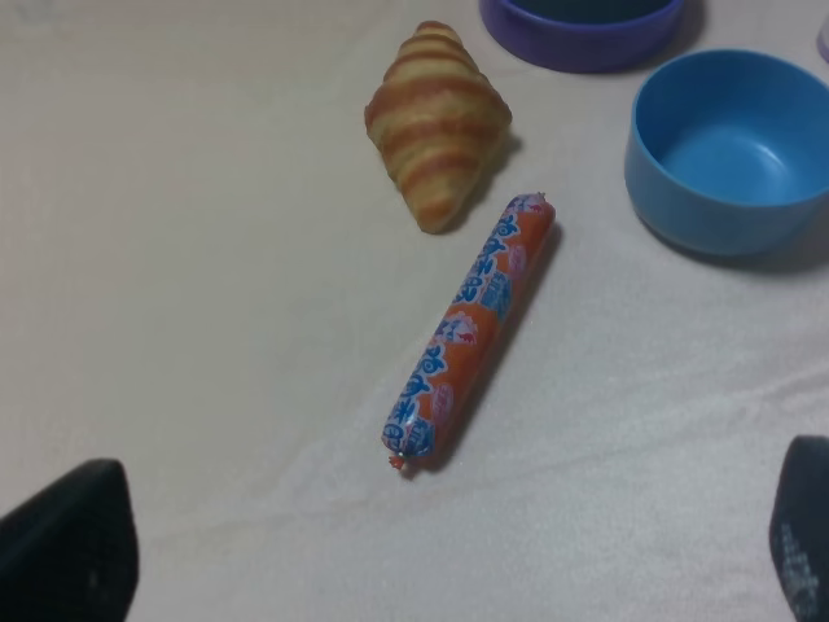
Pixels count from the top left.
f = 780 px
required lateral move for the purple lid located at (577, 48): right
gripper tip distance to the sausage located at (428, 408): 0.24 meters
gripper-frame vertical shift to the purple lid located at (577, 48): 0.04 meters up
